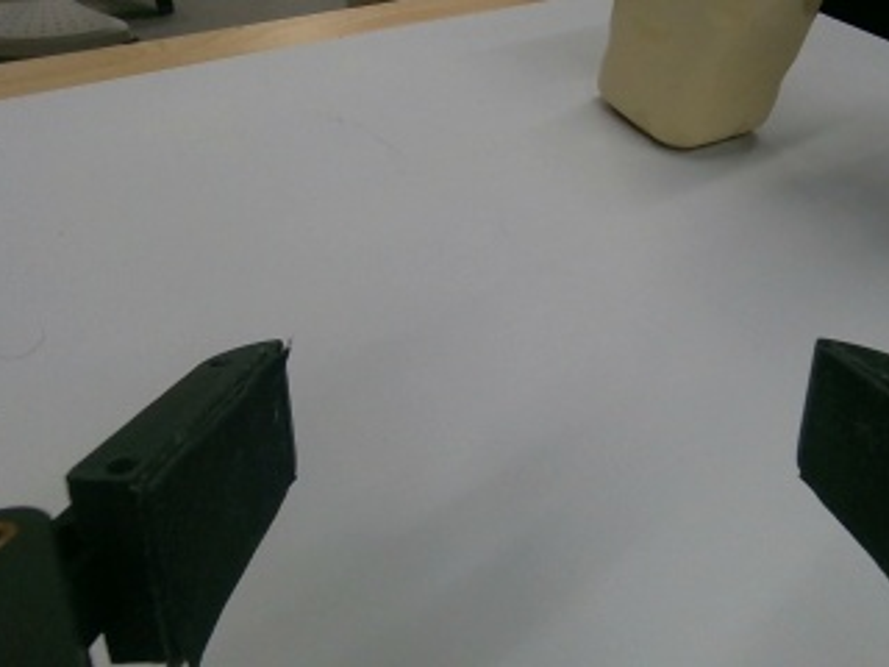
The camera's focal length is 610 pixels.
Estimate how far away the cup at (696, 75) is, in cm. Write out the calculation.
True size ≈ 9.6 cm
Endpoints: (601, 75), (784, 75)
Size in the image = 784 − 601 = 183 px
Depth = focal length × true size / size in the image = 610 × 9.6 / 183 = 32.0 cm
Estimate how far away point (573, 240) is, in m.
0.27
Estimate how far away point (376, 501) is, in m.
0.18
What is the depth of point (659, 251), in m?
0.27
